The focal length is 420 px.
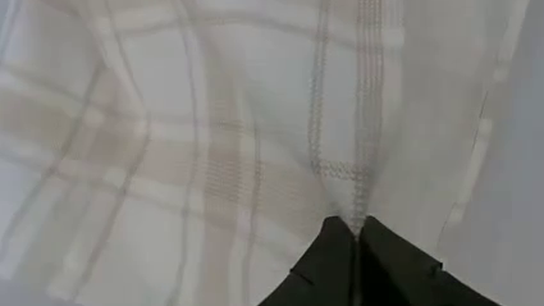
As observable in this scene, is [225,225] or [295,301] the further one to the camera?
[225,225]

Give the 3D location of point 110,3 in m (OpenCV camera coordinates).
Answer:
(-0.077, -0.072, 0.210)

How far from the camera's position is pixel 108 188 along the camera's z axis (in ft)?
0.71

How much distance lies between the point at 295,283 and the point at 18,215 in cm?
20.6

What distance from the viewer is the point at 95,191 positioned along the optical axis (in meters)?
0.22

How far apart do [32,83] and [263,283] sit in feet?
0.51

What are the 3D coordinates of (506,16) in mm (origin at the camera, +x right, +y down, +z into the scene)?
(126, -74, 214)

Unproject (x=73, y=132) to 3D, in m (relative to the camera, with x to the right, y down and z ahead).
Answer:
(-0.101, -0.010, 0.223)

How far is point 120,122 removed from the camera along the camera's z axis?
0.22 meters

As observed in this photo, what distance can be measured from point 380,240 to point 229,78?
5.06 inches

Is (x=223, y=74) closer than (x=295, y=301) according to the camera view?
No

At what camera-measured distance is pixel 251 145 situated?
0.20 meters

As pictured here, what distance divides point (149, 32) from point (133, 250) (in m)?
0.11

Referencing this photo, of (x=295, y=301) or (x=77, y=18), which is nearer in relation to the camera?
(x=295, y=301)

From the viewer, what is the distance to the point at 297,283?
0.07m

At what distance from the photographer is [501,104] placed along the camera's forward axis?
21.9cm

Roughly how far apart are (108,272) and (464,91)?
0.682 feet

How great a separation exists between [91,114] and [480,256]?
0.22 m

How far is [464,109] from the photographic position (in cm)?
21.7

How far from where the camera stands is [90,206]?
8.61 inches

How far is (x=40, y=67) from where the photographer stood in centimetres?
22.2
